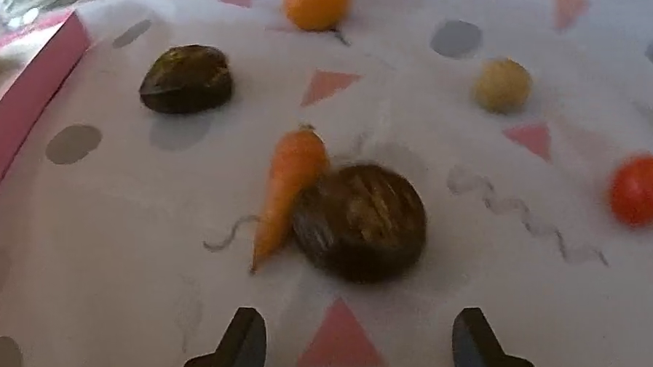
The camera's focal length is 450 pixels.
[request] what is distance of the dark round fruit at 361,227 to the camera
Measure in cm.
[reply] 13.3 centimeters, roughly.
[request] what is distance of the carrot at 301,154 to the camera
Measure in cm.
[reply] 16.2 centimeters, roughly.
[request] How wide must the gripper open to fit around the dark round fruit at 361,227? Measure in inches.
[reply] roughly 1.7 inches
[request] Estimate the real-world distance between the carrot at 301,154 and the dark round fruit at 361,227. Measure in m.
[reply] Estimated: 0.044 meters.
